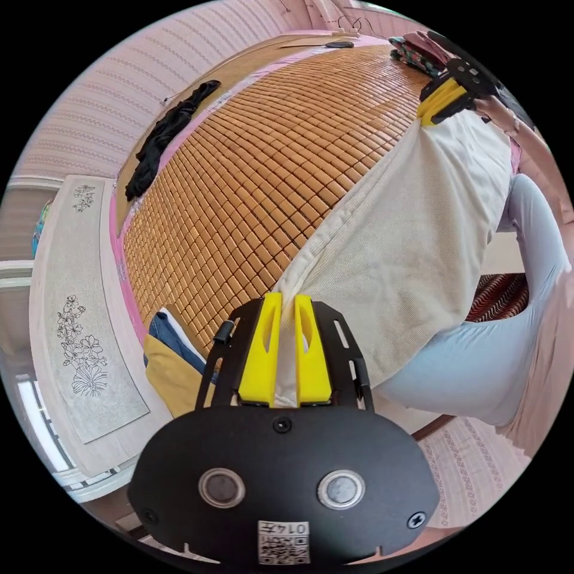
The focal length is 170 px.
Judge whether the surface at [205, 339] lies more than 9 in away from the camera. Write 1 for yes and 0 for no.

1

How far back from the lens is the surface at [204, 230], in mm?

roughly 433 mm

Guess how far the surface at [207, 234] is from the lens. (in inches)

roughly 16.9 in

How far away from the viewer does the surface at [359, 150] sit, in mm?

roughly 293 mm

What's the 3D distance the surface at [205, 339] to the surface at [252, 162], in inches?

roughly 20.3 in

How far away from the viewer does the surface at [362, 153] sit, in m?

roughly 0.292 m

